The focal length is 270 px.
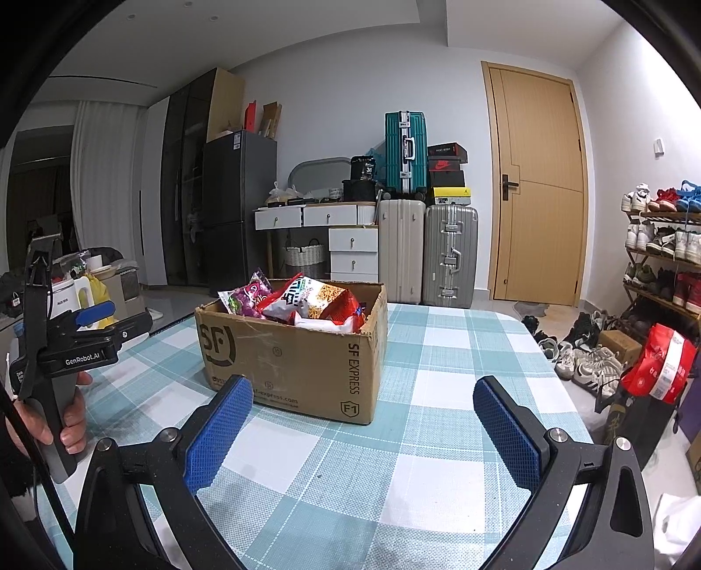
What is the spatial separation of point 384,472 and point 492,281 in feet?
7.395

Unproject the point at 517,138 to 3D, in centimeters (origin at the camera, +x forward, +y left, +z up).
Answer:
(169.1, -131.6, 141.6)

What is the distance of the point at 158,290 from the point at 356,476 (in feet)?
10.975

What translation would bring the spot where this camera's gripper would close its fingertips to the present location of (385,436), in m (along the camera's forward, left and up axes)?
(0.103, -0.020, -0.088)

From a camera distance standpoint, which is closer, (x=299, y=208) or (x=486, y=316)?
(x=486, y=316)

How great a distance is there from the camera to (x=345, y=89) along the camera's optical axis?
6.175 feet

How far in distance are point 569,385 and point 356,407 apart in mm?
1204

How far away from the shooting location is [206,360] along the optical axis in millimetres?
269

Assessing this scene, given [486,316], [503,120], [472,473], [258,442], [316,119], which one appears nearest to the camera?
[472,473]

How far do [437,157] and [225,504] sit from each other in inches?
80.24

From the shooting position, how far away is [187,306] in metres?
1.990

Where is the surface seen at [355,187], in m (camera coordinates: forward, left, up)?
(1.749, 0.054, 0.812)

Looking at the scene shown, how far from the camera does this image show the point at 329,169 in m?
2.084

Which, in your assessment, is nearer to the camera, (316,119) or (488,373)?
(488,373)

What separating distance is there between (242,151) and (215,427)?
2.306 metres

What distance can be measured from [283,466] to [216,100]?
2.977 m

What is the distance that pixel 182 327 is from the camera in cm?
46.8

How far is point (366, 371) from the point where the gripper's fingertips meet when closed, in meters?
0.096

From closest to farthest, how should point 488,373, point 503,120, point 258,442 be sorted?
point 258,442, point 488,373, point 503,120

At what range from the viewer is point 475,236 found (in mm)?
1577

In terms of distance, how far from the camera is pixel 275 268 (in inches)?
88.46

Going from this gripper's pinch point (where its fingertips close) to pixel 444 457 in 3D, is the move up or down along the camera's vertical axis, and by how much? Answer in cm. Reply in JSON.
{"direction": "down", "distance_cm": 9.8}

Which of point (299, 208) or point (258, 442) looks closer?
point (258, 442)

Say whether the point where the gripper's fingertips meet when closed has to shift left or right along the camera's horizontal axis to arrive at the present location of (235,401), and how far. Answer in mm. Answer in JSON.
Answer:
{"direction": "left", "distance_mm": 50}

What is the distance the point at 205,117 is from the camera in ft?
5.946

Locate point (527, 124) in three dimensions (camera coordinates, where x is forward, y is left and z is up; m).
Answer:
(1.617, -1.432, 1.561)

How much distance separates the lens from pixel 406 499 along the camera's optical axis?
16.3 cm
